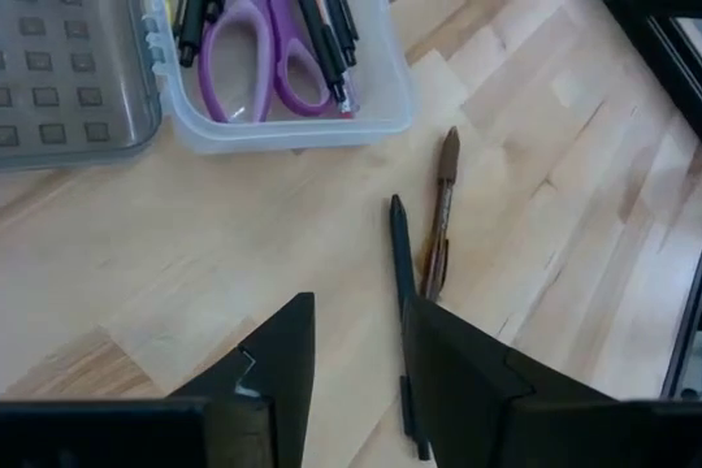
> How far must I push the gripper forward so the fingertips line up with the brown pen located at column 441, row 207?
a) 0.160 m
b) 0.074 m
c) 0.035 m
a
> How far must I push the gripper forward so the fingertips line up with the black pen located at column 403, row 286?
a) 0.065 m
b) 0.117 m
b
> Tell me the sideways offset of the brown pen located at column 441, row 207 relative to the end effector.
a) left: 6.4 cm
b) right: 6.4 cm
b
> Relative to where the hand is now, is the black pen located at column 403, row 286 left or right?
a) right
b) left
a
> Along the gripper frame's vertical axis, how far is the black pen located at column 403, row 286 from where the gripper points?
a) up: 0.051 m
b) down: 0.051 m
b
